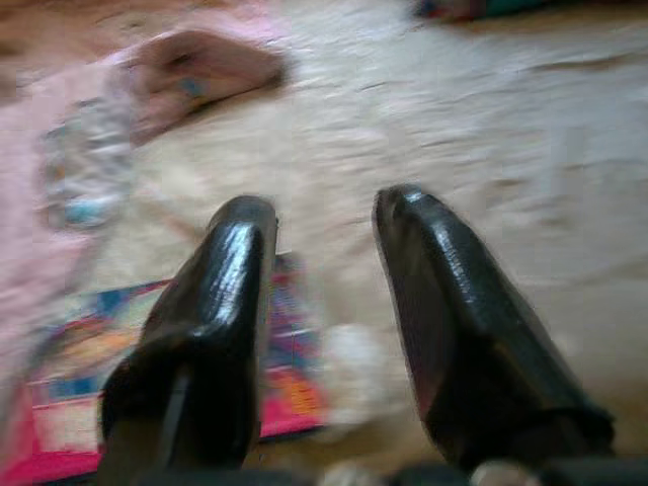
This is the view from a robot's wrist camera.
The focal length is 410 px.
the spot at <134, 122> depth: 53 cm
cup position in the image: cup not found
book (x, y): <111, 342>
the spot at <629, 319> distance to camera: 33 cm
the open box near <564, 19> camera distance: not found
